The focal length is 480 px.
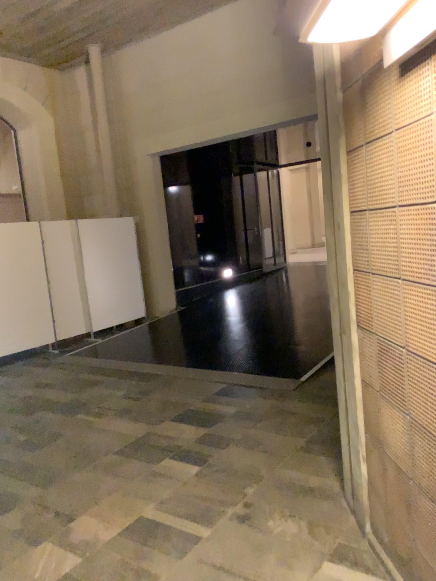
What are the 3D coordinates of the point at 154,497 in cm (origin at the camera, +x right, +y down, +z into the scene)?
(-39, 125, 288)

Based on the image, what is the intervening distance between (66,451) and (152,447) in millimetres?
665

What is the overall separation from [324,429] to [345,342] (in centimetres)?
154

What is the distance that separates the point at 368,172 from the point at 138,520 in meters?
2.16

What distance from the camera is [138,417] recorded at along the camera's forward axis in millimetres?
4195

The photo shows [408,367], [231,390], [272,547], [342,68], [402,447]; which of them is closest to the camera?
[408,367]

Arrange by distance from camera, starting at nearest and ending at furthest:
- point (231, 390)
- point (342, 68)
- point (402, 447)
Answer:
point (402, 447), point (342, 68), point (231, 390)

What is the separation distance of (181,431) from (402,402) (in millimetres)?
2358

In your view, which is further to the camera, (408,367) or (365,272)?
(365,272)

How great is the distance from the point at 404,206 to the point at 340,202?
1.95 ft

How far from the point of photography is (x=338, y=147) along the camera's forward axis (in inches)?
84.1

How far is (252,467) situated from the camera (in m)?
3.12

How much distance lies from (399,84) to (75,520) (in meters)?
2.68

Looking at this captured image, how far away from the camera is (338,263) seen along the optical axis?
2260mm

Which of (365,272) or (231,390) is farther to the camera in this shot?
(231,390)

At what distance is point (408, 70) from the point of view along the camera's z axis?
1463mm

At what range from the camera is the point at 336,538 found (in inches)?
92.2

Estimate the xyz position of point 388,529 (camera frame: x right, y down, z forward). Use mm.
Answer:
(720, 1020, 2043)

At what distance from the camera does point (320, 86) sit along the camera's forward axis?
7.18 ft

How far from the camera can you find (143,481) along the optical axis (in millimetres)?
3078

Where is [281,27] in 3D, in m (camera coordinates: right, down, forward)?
(0.19, -0.80, 1.47)

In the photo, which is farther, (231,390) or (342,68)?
(231,390)

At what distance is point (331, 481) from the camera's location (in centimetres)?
285
